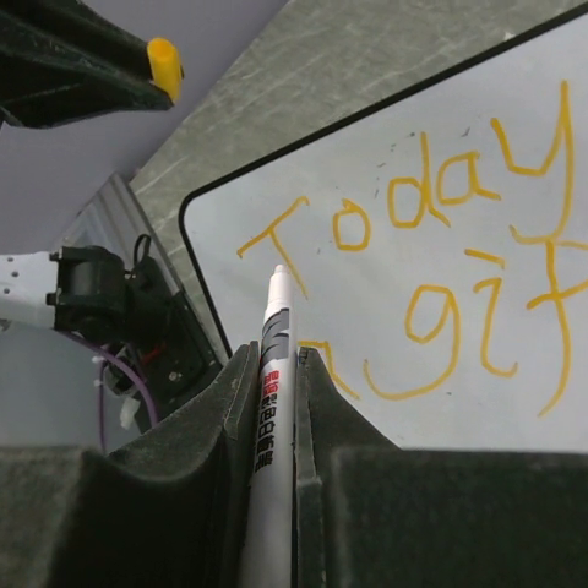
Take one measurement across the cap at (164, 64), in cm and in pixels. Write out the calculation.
Actual size: about 3.1 cm
Edge pixels: (160, 38), (172, 102)
Apparent size = sqrt((172 - 160)^2 + (102 - 38)^2) = 65 px
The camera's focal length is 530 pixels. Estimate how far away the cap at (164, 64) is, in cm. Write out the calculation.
Distance from the camera = focal length * actual size / apparent size = 530 * 3.1 / 65 = 25.3 cm
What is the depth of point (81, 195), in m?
0.807
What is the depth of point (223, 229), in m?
0.395
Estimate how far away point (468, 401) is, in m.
0.345
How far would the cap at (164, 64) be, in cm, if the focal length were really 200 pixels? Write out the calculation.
Distance from the camera = focal length * actual size / apparent size = 200 * 3.1 / 65 = 9.5 cm
